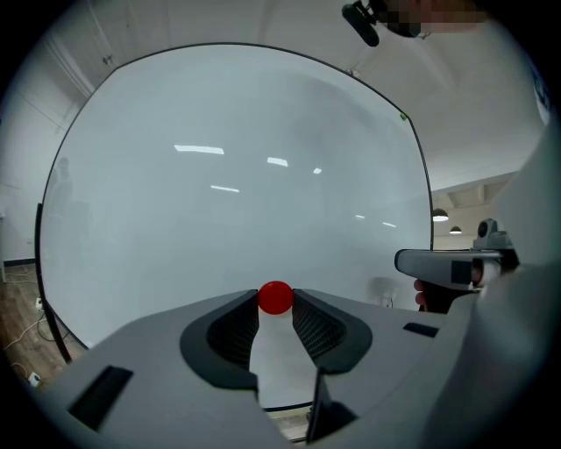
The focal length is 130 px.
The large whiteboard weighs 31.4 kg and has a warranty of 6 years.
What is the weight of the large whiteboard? 31.4 kg
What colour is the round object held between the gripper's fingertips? The round object is red.
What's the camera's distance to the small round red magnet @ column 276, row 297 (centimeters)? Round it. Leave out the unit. 11
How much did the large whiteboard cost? The photo can't tell us that.
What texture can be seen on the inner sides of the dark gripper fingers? They have a row of parallel ridges.
